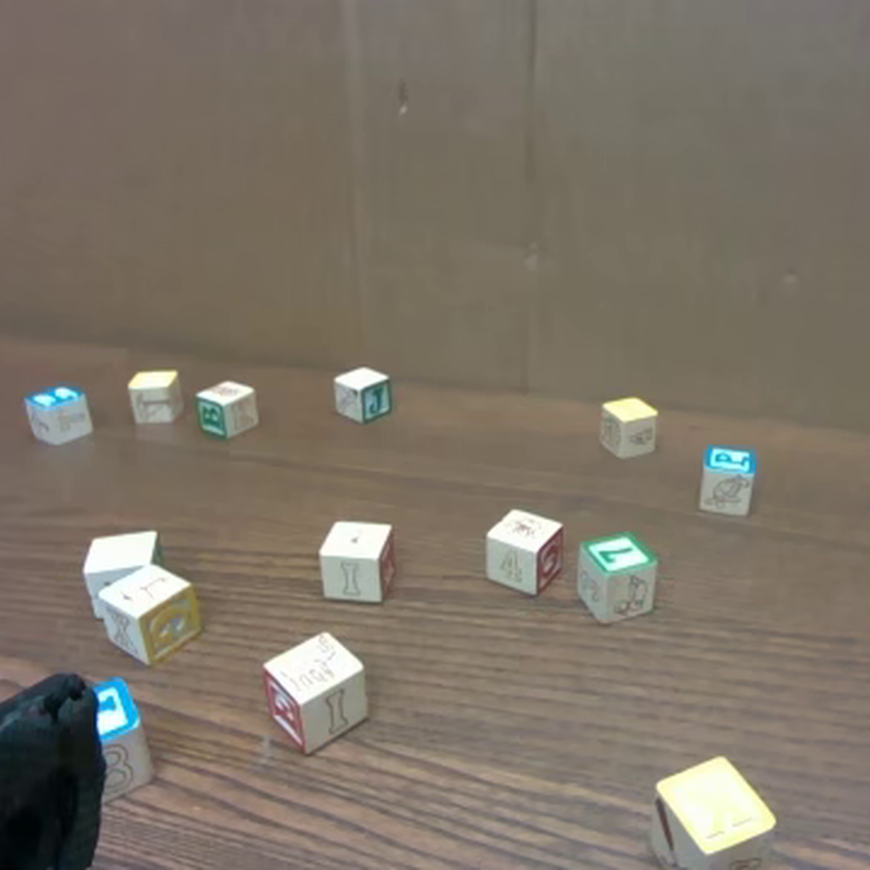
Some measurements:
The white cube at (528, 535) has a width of 4cm.
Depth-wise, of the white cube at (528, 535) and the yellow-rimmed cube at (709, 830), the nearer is the yellow-rimmed cube.
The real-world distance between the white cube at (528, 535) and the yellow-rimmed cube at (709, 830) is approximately 18cm.
